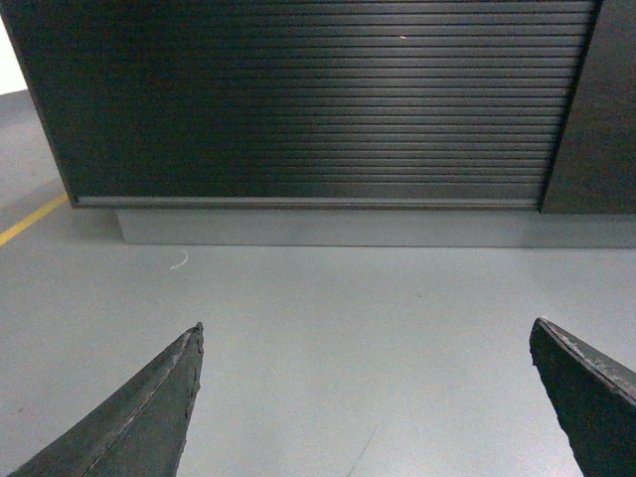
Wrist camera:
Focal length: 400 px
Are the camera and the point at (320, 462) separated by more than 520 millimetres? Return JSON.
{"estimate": true}

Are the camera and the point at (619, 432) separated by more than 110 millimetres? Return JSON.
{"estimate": false}

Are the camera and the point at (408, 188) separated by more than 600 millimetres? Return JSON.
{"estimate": true}

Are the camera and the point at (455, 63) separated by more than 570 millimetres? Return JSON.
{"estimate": true}

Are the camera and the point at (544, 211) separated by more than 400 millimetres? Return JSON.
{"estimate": true}

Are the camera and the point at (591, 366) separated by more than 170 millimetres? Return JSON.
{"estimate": false}

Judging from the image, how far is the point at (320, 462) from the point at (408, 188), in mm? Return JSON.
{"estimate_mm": 714}

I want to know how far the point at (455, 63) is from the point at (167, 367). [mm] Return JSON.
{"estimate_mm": 1011}

